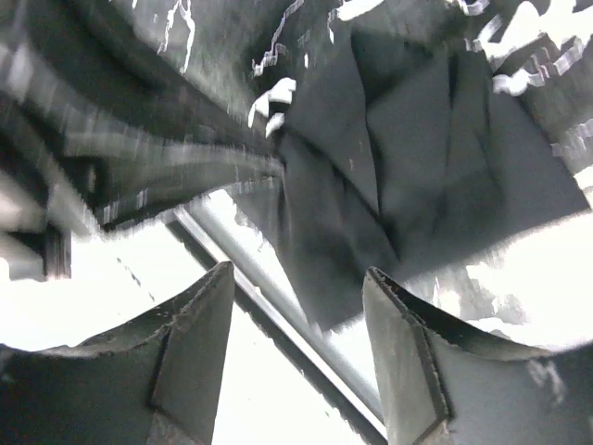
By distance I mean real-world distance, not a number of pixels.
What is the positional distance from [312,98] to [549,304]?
0.434 feet

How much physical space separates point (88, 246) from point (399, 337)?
262 mm

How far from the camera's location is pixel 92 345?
0.071m

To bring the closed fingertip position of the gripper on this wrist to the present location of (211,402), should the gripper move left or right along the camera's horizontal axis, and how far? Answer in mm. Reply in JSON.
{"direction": "left", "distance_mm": 26}

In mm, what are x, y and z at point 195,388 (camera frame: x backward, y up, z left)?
(-96, -43, 28)

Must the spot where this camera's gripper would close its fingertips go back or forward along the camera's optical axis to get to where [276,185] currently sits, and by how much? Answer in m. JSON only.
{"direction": "forward", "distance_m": 0.020}

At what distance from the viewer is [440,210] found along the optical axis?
0.503 feet

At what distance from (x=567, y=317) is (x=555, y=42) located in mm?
107

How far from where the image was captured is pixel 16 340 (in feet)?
1.441

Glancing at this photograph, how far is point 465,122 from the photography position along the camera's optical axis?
135mm

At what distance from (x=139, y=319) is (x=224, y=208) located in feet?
0.424

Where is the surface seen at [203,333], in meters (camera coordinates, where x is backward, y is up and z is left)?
(-0.104, -0.031, 0.028)

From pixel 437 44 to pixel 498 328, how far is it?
0.124 meters

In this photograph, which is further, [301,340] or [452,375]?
[301,340]

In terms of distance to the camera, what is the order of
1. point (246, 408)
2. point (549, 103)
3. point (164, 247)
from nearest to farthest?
point (549, 103) → point (164, 247) → point (246, 408)

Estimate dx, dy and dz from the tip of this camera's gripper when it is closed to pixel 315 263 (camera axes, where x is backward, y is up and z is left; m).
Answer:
(-0.018, 0.002, -0.009)

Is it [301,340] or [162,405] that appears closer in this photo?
[162,405]

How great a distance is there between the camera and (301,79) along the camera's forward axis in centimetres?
15.5

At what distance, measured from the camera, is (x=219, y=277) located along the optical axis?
12.7 cm

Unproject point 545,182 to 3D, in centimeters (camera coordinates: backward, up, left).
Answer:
(-13.2, 1.6, -9.0)

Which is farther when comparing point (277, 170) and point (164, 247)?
point (164, 247)

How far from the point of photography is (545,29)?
0.376 ft

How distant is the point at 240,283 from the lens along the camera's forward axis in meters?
0.237

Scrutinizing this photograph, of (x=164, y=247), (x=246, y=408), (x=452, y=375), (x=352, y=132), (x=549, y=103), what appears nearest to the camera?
(x=452, y=375)

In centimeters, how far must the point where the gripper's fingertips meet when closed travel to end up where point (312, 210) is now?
3.0

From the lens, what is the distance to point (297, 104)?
161 mm

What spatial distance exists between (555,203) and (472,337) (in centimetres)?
8.9
